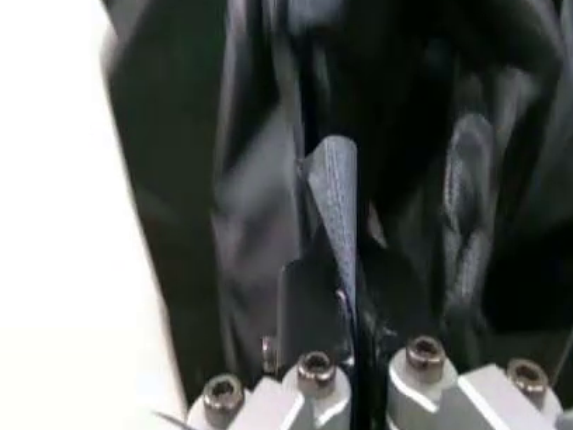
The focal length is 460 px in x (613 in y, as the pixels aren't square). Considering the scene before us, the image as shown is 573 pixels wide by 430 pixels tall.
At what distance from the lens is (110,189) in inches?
12.80

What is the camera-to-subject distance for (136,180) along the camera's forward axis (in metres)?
0.27

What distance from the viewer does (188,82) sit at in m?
0.25

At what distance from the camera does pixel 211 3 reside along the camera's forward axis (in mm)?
228

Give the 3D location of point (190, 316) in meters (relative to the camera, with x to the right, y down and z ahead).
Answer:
(-0.062, 0.049, 0.294)

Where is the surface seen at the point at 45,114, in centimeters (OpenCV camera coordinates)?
(-16.1, -5.0, 30.6)

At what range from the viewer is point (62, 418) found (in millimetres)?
440

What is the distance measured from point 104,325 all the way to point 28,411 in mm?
149

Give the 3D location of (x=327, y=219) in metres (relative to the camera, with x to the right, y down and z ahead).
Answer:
(0.011, 0.001, 0.124)

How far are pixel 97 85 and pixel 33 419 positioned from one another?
0.30 meters

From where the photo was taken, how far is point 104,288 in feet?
1.19

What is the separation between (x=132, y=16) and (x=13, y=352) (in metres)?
0.30

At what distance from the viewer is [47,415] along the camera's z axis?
0.44 meters

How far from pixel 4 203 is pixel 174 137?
17.7cm

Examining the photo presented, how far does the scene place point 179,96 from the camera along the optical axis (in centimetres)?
25.1

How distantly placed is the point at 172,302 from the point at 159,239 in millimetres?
34

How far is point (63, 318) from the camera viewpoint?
38.9 cm

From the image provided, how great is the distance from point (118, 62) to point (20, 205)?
0.15 metres
